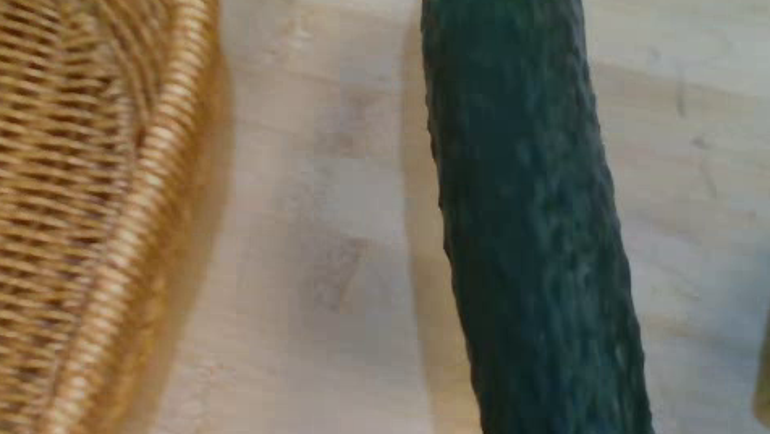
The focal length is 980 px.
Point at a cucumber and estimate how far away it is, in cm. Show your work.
Location: (533, 235)
Edge pixels: (459, 318), (630, 288)
Span in pixels = sqrt((630 - 459)^2 + (318 - 288)^2) = 174 px
Real span ≈ 2.9 cm
Depth = focal length * real span / span in pixels = 980 * 2.9 / 174 = 16.3 cm
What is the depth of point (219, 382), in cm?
28.3
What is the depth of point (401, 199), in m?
0.293
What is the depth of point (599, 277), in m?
0.158
